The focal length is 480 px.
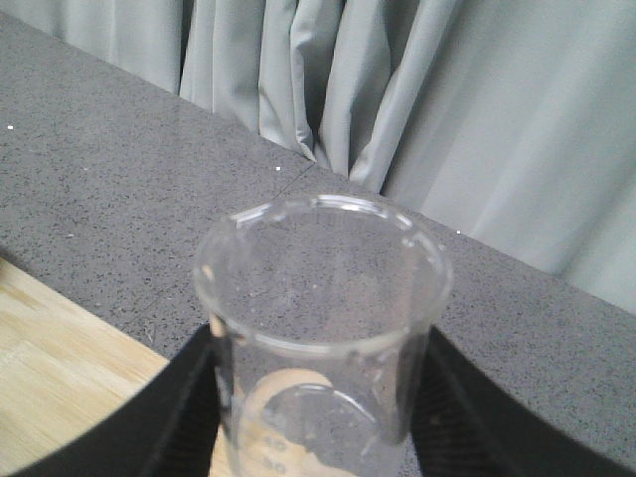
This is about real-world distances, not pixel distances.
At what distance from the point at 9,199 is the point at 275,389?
39.4 cm

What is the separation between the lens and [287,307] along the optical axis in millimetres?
148

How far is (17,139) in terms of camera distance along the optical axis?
0.47m

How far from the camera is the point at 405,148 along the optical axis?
0.55 meters

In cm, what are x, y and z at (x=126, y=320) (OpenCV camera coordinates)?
(-13.5, 6.4, 33.9)

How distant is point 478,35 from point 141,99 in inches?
15.23

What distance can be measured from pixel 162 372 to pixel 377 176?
480 mm

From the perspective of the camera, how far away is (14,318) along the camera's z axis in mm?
298

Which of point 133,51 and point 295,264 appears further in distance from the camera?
point 133,51

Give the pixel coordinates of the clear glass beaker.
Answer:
[323, 309]

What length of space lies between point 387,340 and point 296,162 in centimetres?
49.1

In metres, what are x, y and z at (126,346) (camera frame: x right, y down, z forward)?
(-0.120, 0.073, 0.303)

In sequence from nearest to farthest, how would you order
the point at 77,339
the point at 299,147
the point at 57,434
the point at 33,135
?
the point at 57,434 → the point at 77,339 → the point at 33,135 → the point at 299,147

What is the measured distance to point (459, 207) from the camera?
553 mm

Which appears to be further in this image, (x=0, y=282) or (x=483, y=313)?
(x=483, y=313)

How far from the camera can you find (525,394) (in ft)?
1.26

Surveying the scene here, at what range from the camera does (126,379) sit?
0.29 m

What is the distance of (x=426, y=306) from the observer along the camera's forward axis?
107mm
